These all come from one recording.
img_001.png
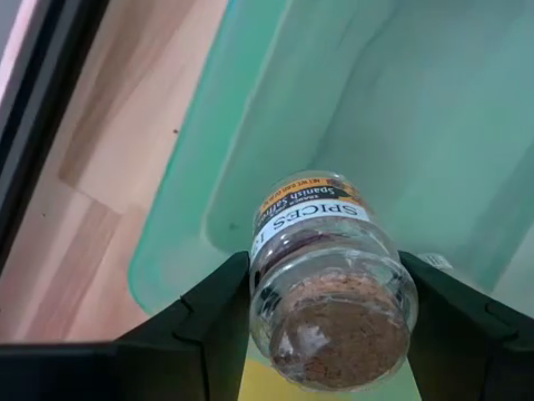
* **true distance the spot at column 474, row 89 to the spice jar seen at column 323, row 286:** 16.0cm
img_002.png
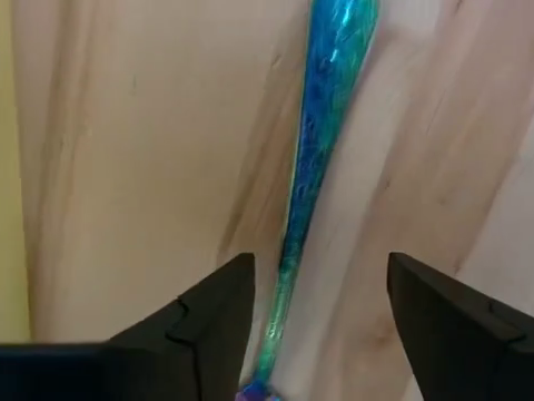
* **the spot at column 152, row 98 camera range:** 10.6cm
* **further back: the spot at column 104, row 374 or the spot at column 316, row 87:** the spot at column 316, row 87
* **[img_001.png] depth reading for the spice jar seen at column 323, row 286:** 7.0cm
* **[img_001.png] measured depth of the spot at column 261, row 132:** 19.5cm
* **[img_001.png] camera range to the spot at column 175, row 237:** 21.4cm
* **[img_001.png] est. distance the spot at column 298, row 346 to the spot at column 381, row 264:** 2.4cm
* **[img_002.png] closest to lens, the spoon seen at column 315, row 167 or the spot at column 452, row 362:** the spot at column 452, row 362
